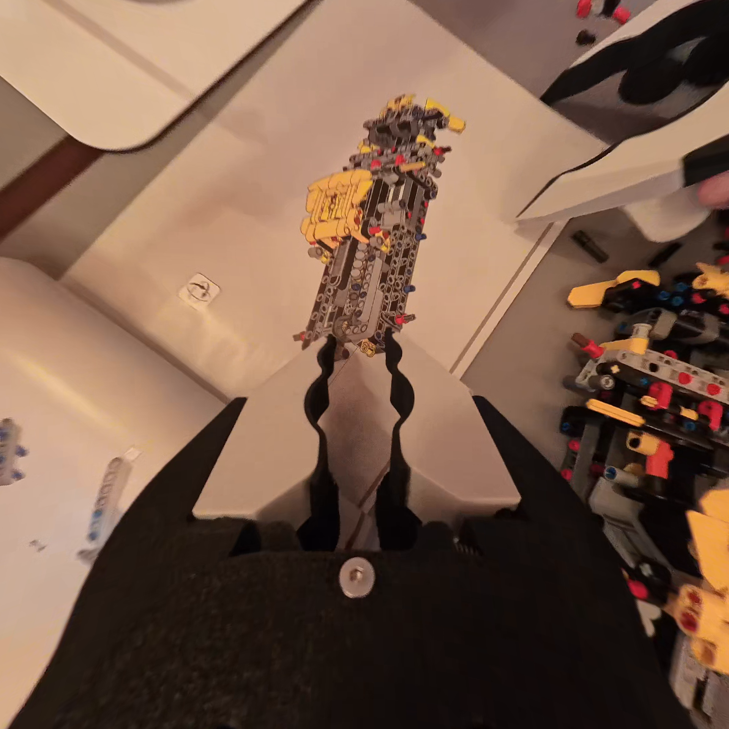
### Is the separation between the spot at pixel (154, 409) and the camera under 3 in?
nope

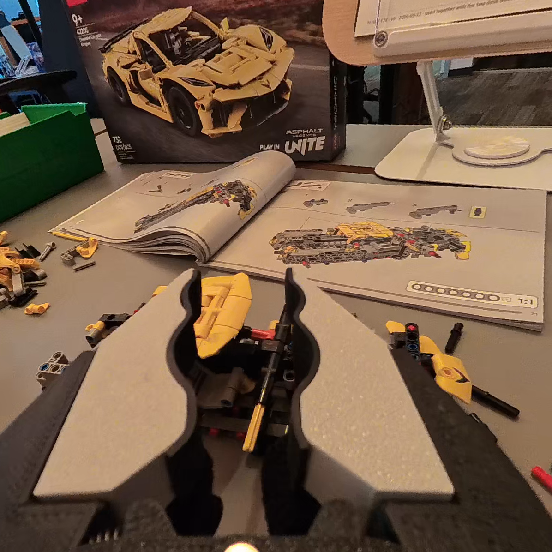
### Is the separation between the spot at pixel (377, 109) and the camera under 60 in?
nope

